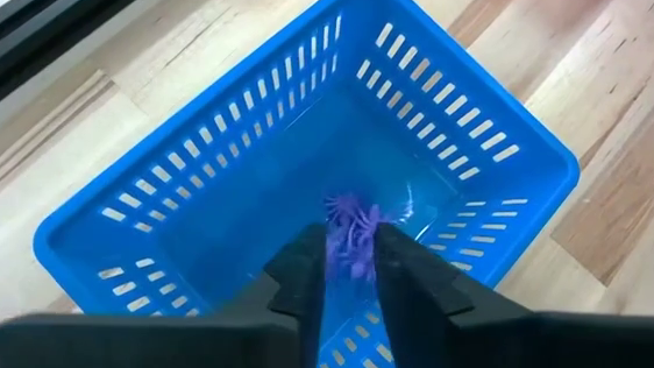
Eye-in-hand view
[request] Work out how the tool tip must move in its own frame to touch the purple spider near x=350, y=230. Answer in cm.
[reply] 0.4 cm right; 2.8 cm down; 5.9 cm forward
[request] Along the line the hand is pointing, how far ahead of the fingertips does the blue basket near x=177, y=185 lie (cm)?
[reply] Approx. 4.2 cm
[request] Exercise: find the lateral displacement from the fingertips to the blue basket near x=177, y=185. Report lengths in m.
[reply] 0.066 m left
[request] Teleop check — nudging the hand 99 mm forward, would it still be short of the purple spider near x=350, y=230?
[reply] No
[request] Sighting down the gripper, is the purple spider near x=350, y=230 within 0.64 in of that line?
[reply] No
